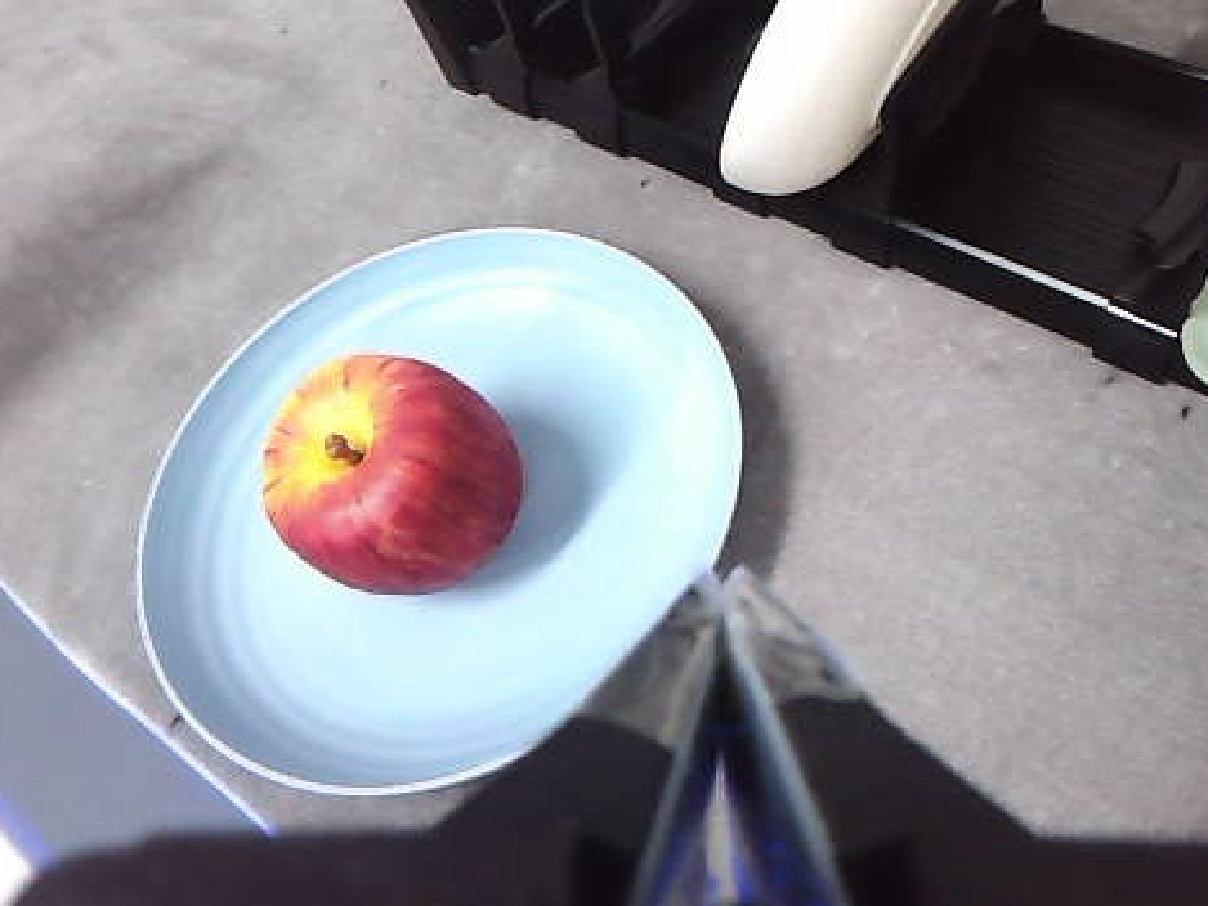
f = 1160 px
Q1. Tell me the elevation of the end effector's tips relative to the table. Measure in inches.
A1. 8.2

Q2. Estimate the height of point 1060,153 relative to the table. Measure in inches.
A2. 0.0

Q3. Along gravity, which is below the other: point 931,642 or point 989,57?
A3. point 931,642

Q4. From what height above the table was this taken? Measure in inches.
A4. 13.1

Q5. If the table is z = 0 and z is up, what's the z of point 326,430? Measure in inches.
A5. 2.7

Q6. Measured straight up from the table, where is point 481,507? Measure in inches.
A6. 1.6

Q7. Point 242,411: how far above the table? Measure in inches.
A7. 0.7

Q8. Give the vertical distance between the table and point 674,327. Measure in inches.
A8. 0.7

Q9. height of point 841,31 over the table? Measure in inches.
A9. 5.3

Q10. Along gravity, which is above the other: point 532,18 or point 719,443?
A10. point 532,18

